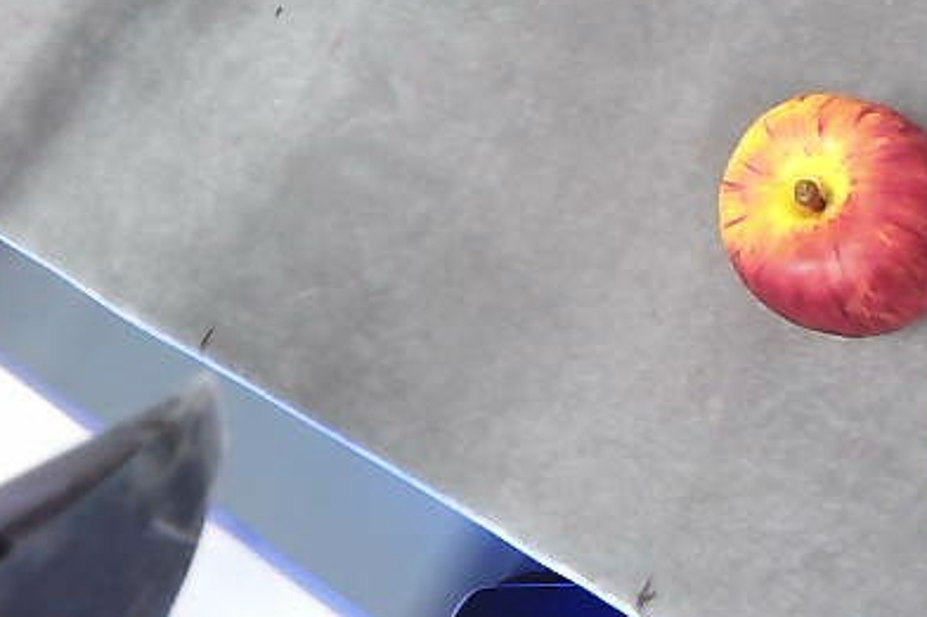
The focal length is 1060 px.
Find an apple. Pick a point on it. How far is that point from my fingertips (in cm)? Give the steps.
Where the fingertips would meet: at (595, 415), depth ≈ 13.4 cm
Apple: at (843, 223), depth ≈ 29.9 cm
Ahead = object depth - fingertip depth = 29.9 - 13.4 = 16.5 cm
Right of the fingertips ≈ 6.9 cm
Down from the fingertips ≈ -2.2 cm
Distance = sqrt(ahead^2 + right^2 + down^2) = sqrt(16.5^2 + 6.9^2 + (-2.2)^2) = 18.0 cm
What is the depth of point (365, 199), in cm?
44.3
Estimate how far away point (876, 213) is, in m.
0.295
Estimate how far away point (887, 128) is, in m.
0.299
